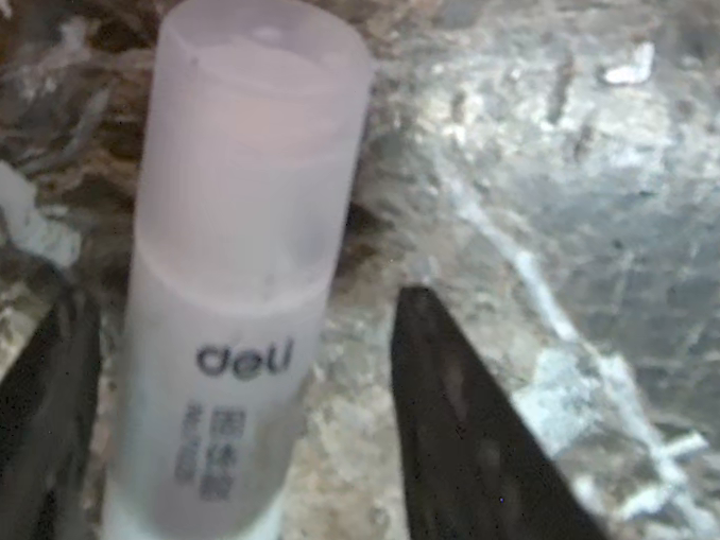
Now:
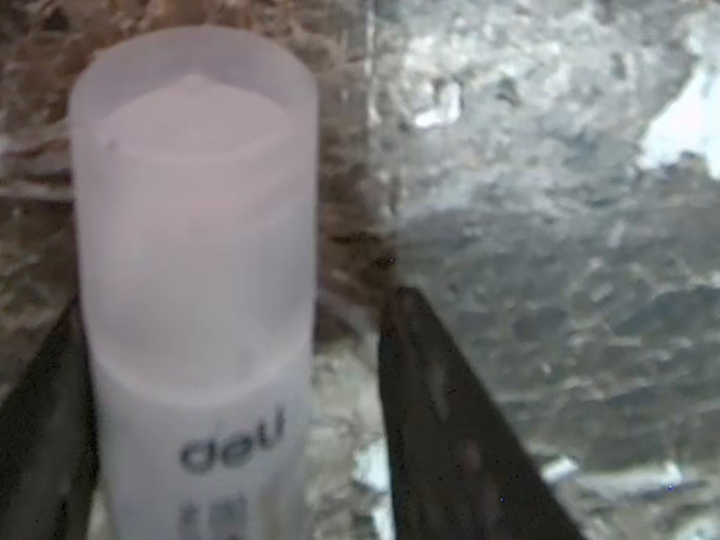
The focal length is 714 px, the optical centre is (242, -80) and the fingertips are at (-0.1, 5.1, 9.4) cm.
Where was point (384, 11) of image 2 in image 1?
out of view
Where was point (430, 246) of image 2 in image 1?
[603, 199]
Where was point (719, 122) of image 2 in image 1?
out of view
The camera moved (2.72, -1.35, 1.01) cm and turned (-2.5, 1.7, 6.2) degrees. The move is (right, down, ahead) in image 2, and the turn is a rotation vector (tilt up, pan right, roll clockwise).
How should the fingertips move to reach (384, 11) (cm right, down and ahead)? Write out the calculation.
In image 1: out of view, so can't triangulate
Depth by eye ~ 8.6 cm
Right of the camera = (x - centre x) * depth / focal length = (384 - 242) * 8.6 / 714 = 1.7 cm
Down from the camera = (y - centre y) * depth / focal length = (11 - (-80)) * 8.6 / 714 = 1.1 cm
From the fingertips = (right, down, depth) - fingertips = (1.7, 1.1, 8.6) - (-0.1, 5.1, 9.4) = (1.8, -4.0, -0.8) cm
Between the fingers? no
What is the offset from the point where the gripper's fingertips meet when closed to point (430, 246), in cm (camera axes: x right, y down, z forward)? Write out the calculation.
In image 1: (603, 199)
Lens distortion: small
Without the rotation = (603, 199) rotated by (2.5, -1.7, -6.2) degrees = (597, 122)
Shift in x = 597 - 430 = 167 px
Pixels from centre = 597 - 242 = 355 px
Depth = (focal length * move right - pixels from centre * move ahead) / shift = (714 * 2.72 - 355 * 1.01) / 167 = (1942.08 - 358.55) / 167 = 1583.53 / 167 = 9.5 cm
Right of the camera ~ 2.5 cm
Down from the camera ~ 4.1 cm
From the fingertips = (right, down, depth) - fingertips = (2.5, 4.1, 9.5) - (-0.1, 5.1, 9.4) = (2.6, -1.0, 0.1) cm
Between the fingers? maybe
